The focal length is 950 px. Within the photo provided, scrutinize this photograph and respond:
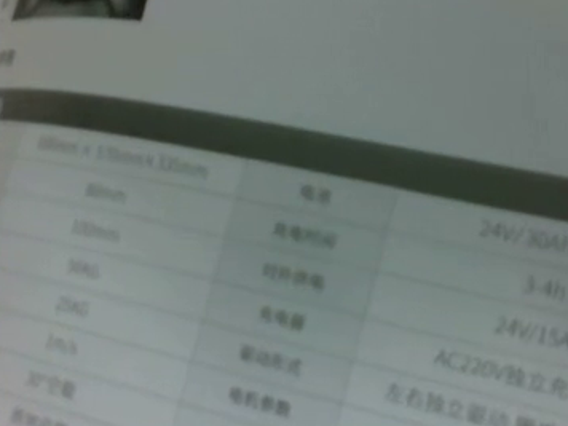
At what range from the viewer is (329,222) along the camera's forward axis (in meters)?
0.19

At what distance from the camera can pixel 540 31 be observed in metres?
0.18

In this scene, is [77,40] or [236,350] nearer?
[236,350]

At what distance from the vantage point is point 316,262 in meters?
0.19

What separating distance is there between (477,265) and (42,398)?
0.10m

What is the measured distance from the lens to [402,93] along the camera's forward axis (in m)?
0.19

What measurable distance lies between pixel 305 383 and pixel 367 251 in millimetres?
28

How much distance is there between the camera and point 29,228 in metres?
0.22

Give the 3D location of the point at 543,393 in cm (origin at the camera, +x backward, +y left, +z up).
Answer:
(-16.7, -4.6, -3.2)

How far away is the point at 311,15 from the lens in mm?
202

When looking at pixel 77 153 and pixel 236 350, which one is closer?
pixel 236 350

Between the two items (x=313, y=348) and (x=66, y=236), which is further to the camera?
(x=66, y=236)

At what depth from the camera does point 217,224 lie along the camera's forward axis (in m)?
0.20

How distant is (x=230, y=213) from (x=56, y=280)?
44 mm

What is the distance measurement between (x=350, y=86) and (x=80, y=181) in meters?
0.07

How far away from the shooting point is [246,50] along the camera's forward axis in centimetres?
20.6

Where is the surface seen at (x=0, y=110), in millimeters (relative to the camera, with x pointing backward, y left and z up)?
(-235, 68, 24)

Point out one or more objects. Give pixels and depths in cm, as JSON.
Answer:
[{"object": "printed table", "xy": [321, 323], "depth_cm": 18.4}]
